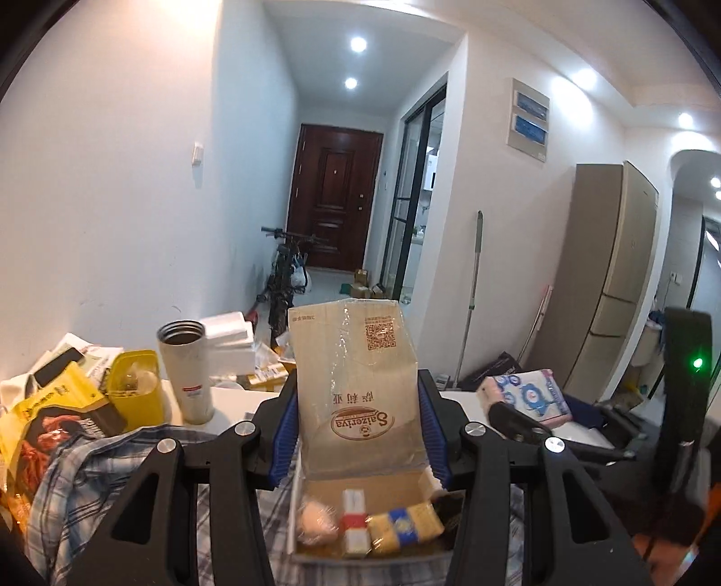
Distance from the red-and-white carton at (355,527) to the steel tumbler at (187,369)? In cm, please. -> 31.3 centimeters
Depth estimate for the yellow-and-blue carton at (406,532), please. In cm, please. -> 23.8 centimeters
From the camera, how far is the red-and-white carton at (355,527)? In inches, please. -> 9.1 inches
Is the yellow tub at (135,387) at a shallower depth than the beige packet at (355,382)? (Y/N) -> N
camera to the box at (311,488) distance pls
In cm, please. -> 32.2 centimeters
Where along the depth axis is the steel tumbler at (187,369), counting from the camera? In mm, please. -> 344 millimeters
